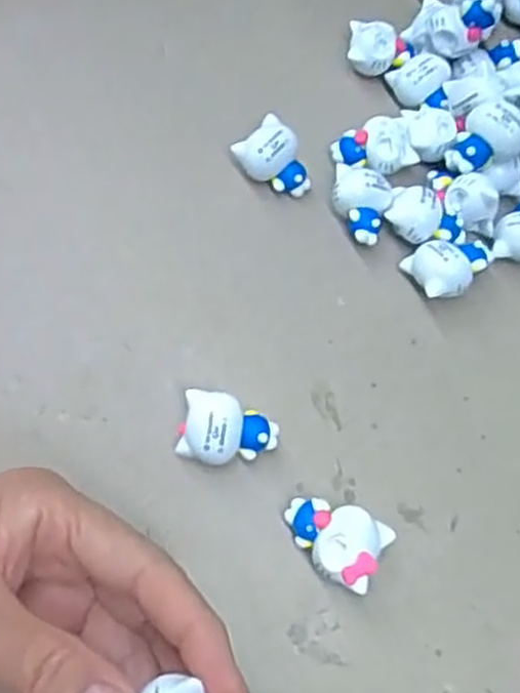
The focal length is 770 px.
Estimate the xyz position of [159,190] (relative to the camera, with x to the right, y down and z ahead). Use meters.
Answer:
(-0.045, -0.069, 0.334)

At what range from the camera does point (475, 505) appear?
11.68 inches

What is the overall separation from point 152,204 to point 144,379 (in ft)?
0.271

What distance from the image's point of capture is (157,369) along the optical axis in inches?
11.79

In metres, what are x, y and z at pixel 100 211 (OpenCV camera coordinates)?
(-0.070, -0.059, 0.326)

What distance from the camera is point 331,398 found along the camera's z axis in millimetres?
304

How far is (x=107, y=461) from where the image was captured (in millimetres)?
283

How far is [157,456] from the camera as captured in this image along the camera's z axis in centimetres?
28.5

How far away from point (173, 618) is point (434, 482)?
122 mm

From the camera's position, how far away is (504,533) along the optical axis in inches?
11.60

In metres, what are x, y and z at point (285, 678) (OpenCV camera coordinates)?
(0.008, 0.111, 0.266)

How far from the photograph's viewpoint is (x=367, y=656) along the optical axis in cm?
27.2

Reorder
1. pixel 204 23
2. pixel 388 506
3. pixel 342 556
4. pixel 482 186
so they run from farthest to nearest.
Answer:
pixel 204 23 > pixel 482 186 > pixel 388 506 > pixel 342 556

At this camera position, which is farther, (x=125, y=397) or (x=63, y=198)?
(x=63, y=198)

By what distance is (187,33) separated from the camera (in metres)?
0.367

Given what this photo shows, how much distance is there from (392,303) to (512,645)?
13.3 cm

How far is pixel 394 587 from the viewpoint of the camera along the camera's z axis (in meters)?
0.281

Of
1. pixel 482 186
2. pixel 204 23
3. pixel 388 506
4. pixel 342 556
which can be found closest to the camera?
pixel 342 556

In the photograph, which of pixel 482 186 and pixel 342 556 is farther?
pixel 482 186

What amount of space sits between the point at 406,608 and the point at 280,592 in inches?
1.76

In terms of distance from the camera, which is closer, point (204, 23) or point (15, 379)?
point (15, 379)

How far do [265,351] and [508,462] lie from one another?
0.101 meters

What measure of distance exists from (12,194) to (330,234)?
0.458 feet
